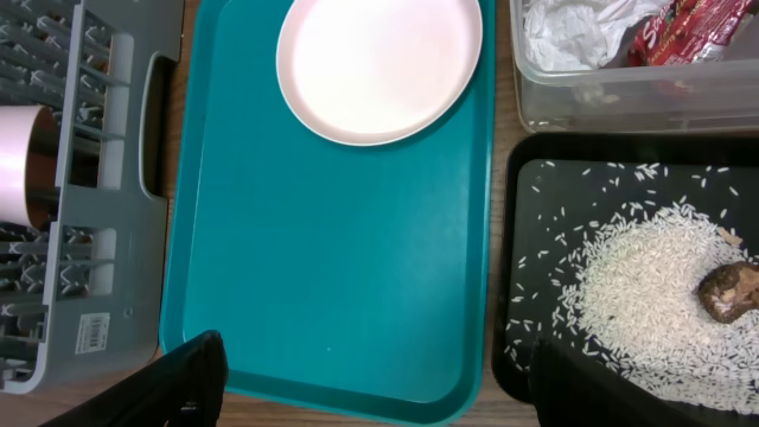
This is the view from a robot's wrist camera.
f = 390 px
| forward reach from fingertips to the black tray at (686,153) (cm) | 19.5 |
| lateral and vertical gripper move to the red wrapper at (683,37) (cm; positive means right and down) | (22.0, -7.1) |
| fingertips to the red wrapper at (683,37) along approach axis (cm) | 23.1 |
